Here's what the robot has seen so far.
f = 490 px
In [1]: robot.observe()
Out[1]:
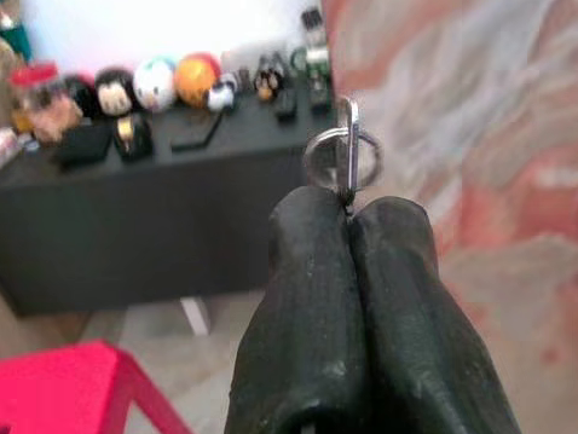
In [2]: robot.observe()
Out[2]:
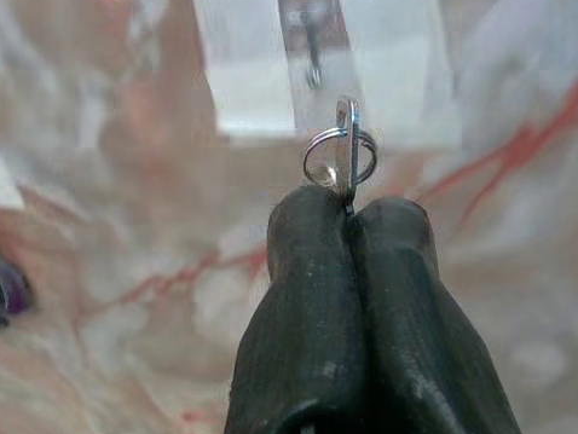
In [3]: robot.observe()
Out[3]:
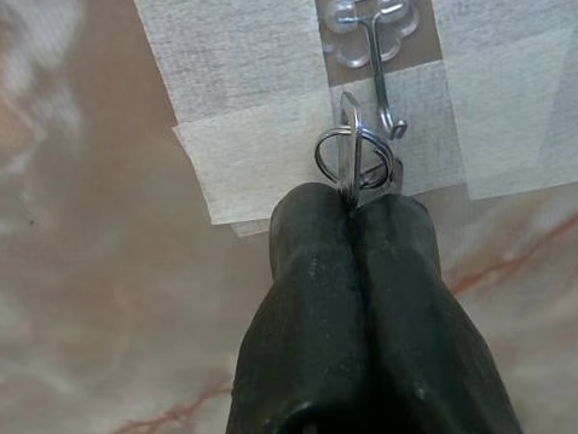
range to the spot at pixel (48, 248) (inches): 5
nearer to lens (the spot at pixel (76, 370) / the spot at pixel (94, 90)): spot at pixel (94, 90)
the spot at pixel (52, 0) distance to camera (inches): 3
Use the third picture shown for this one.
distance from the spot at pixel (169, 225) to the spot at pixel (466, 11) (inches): 3
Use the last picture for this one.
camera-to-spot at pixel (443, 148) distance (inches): 4
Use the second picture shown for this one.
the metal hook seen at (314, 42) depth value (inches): 8
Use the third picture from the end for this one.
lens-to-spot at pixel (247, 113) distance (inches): 41
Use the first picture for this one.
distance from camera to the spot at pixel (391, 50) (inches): 8
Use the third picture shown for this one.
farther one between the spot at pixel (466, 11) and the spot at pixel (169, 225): spot at pixel (169, 225)
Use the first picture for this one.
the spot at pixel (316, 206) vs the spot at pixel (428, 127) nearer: spot at pixel (316, 206)
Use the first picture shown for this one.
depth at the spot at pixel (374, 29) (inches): 7
